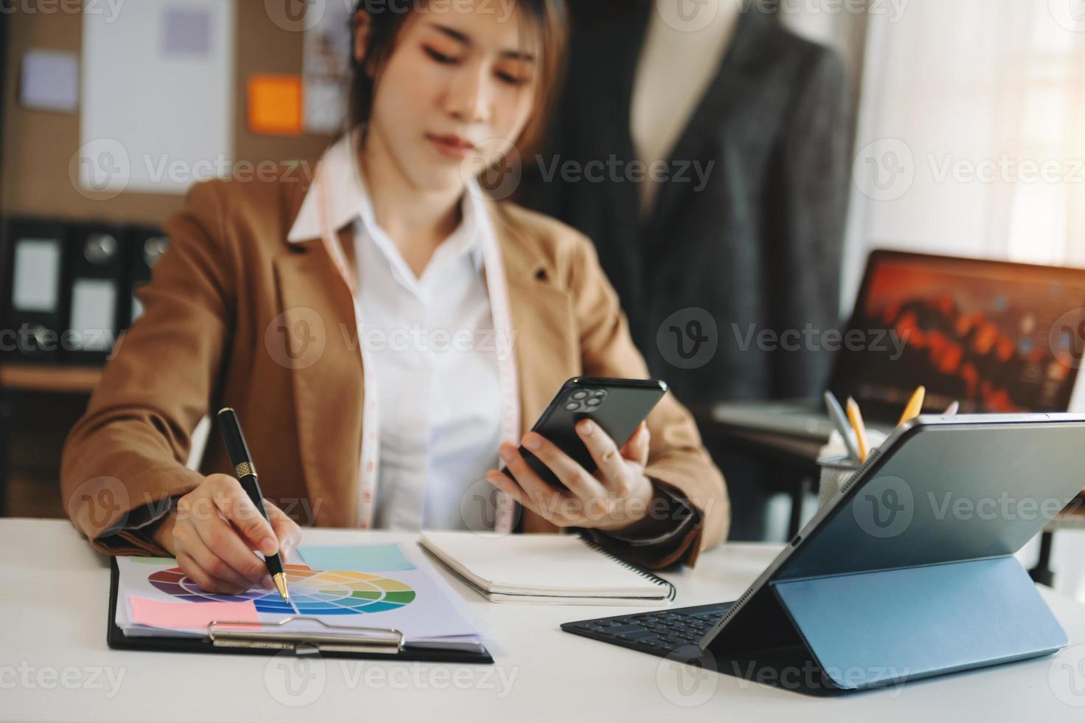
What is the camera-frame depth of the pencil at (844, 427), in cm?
102.2
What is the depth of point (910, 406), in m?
1.018
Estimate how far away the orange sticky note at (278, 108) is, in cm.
273.2
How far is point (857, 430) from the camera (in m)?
1.014
